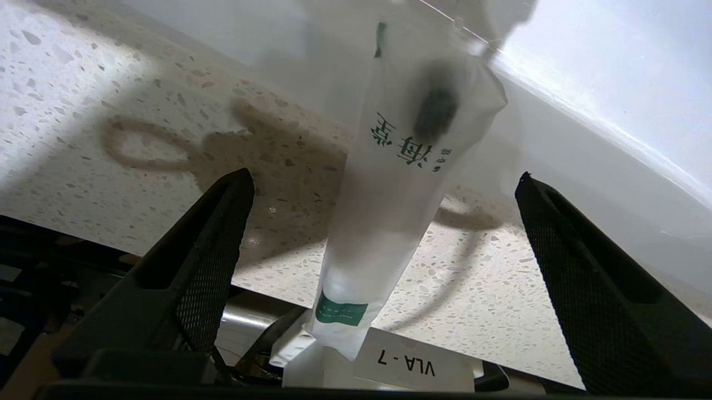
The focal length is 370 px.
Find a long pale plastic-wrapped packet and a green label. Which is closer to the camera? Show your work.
Long pale plastic-wrapped packet: pixel (434, 99), depth ≈ 9.3 cm
Green label: pixel (345, 314), depth ≈ 19.3 cm
Depths: 9.3 < 19.3
Closer to the camera: long pale plastic-wrapped packet
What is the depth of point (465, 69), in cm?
8.9
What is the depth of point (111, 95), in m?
0.116
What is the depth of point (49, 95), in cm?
11.8
